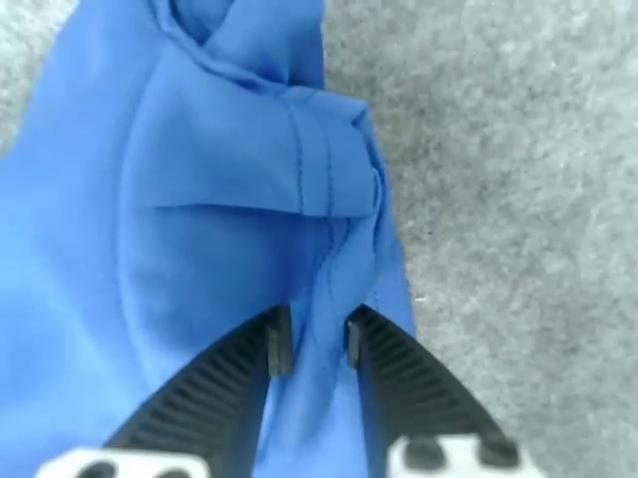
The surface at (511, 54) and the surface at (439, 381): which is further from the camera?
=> surface at (511, 54)
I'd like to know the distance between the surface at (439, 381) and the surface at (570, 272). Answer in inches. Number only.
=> 3.0
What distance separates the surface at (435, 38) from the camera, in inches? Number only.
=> 5.0
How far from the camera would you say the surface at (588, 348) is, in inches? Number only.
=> 6.0
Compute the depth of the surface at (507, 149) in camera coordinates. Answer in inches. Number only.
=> 5.3
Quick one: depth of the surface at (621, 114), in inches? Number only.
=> 5.1
